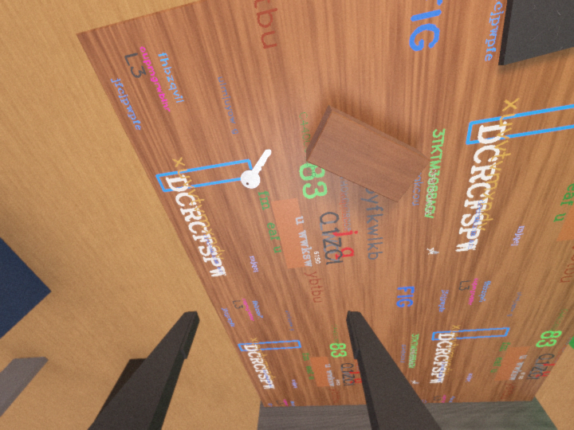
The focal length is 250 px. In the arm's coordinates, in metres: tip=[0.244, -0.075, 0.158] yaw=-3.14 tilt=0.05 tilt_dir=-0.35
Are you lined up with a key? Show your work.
Key: pixel (253, 173)
Going straight down, the gripper lands at: (289, 168)
Error right in the image ≈ -0.042 m
Error up in the image ≈ -0.005 m
Image right, in the arm's axes = (cos(yaw), sin(yaw)) = (cos(-3.14), sin(-3.14)) = (-1.000, -0.002)
Image up, in the arm's axes = (-sin(yaw), cos(yaw)) = (0.002, -1.000)
Move = error right * image right + error up * image up = -0.042 * (-1.000, -0.002) + (-0.005) * (0.002, -1.000) = (0.042, 0.005) m
New position = tip + move = (0.244, -0.075) + (0.042, 0.005) = (0.286, -0.070) m
Length of the move = sqrt(0.042^2 + 0.005^2) = 0.042 m
Lined up (within 0.02 m)? 0.042 >= 0.02, so no
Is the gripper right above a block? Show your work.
Block: pixel (364, 154)
Going straight down, the gripper lands at: (289, 168)
Error right in the image ≈ 0.075 m
Error up in the image ≈ 0.029 m
Image right, in the arm's axes = (cos(yaw), sin(yaw)) = (cos(-3.14), sin(-3.14)) = (-1.000, -0.002)
Image up, in the arm's axes = (-sin(yaw), cos(yaw)) = (0.002, -1.000)
Move = error right * image right + error up * image up = 0.075 * (-1.000, -0.002) + 0.029 * (0.002, -1.000) = (-0.075, -0.029) m
New position = tip + move = (0.244, -0.075) + (-0.075, -0.029) = (0.169, -0.104) m
Length of the move = sqrt((-0.075)^2 + (-0.029)^2) = 0.080 m
Lined up (within 0.02 m)? 0.080 >= 0.02, so no
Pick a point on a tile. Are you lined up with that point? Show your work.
Tile: pixel (536, 29)
Going straight down, the gripper lands at: (289, 168)
Error right in the image ≈ 0.208 m
Error up in the image ≈ 0.129 m
Image right, in the arm's axes = (cos(yaw), sin(yaw)) = (cos(-3.14), sin(-3.14)) = (-1.000, -0.002)
Image up, in the arm's axes = (-sin(yaw), cos(yaw)) = (0.002, -1.000)
Move = error right * image right + error up * image up = 0.208 * (-1.000, -0.002) + 0.129 * (0.002, -1.000) = (-0.208, -0.129) m
New position = tip + move = (0.244, -0.075) + (-0.208, -0.129) = (0.036, -0.204) m
Length of the move = sqrt((-0.208)^2 + (-0.129)^2) = 0.245 m
Lined up (within 0.02 m)? 0.245 >= 0.02, so no
